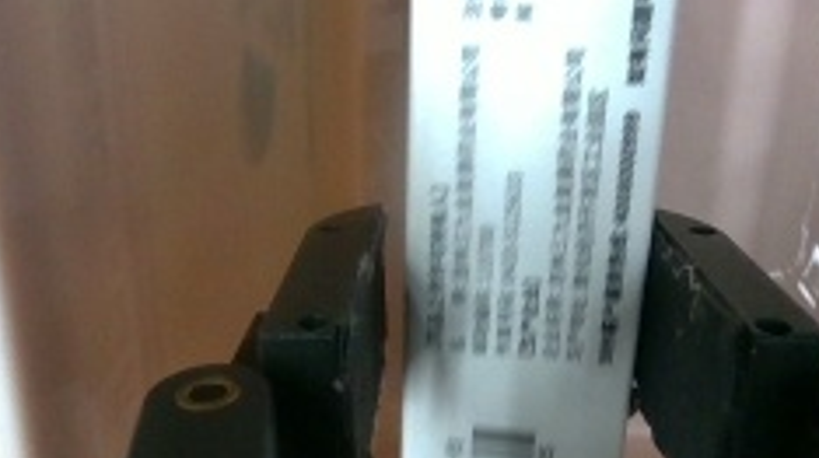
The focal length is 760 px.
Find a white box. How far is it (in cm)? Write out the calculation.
Location: (544, 239)
Edge pixels: (409, 233), (650, 240)
Apparent size = √((650 − 409)² + (240 − 233)²) = 241 px
Real size ≈ 2.5 cm
Depth = focal length × real size ÷ apparent size = 760 × 2.5 ÷ 241 = 7.9 cm
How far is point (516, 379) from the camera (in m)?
0.082
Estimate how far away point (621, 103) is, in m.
0.074
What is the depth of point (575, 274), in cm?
7.9
